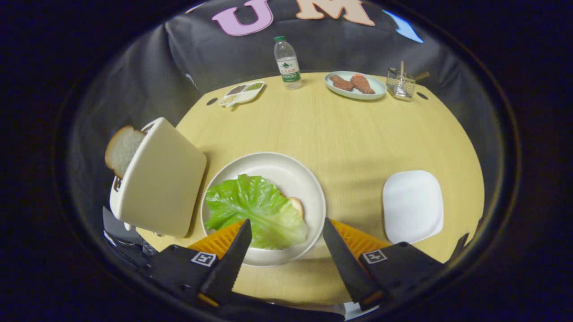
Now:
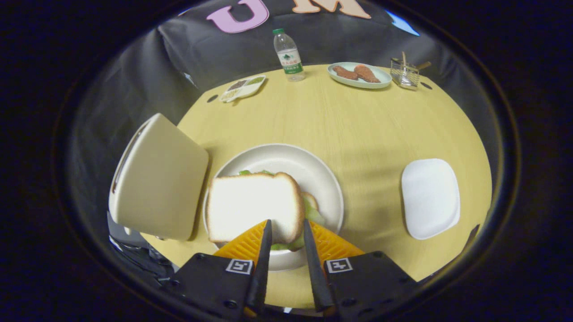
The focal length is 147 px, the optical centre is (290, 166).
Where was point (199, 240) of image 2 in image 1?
[195, 237]
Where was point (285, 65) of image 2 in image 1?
[283, 74]
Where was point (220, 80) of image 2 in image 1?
[220, 83]
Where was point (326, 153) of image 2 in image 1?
[315, 163]
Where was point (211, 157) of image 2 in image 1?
[209, 161]
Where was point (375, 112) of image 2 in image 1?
[366, 124]
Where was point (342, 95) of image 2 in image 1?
[336, 106]
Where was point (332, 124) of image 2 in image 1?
[323, 135]
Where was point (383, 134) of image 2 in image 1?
[371, 146]
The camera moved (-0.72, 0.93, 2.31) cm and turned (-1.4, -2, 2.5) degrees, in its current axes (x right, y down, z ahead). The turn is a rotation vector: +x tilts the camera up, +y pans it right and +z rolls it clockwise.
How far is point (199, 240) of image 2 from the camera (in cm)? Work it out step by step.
Same point in image 1: (195, 237)
Lens distortion: too large to triangulate
Depth by eye: about 20.6 cm
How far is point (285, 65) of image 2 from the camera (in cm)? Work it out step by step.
Same point in image 1: (283, 74)
Lens distortion: too large to triangulate
Depth by eye: about 35.2 cm
